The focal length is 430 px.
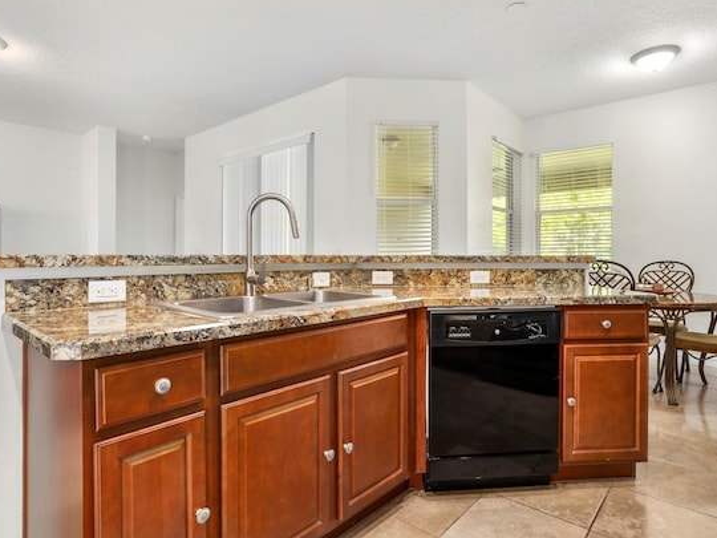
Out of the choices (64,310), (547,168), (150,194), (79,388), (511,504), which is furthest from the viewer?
(150,194)

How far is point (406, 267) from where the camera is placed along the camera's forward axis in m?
2.49

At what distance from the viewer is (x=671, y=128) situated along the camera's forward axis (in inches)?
162

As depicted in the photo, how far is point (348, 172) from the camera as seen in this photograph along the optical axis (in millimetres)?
3813

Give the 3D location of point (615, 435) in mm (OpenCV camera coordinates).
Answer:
(1165, 752, 1936)

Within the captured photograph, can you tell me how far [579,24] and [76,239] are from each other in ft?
19.7

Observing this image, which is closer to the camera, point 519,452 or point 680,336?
point 519,452

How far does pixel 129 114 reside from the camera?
493 centimetres

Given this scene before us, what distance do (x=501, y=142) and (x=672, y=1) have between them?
1.92m

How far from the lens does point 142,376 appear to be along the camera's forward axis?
1019 mm

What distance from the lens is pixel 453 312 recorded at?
182 cm

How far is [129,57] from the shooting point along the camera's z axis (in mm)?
3520

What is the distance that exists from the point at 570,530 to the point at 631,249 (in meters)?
3.56

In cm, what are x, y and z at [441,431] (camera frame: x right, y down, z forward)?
(36, 69, 184)

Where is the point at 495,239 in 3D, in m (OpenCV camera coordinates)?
(1.47, -0.31, 4.60)

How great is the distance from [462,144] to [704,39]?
72.7 inches

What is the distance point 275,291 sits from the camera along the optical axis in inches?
82.5

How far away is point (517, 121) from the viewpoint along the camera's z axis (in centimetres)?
485

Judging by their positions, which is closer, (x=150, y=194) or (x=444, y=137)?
(x=444, y=137)

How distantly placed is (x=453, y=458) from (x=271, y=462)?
36.0 inches

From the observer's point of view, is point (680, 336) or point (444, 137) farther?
point (444, 137)

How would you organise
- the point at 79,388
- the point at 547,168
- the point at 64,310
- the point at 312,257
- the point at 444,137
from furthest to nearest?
1. the point at 547,168
2. the point at 444,137
3. the point at 312,257
4. the point at 64,310
5. the point at 79,388

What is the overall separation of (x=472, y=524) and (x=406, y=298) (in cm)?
93
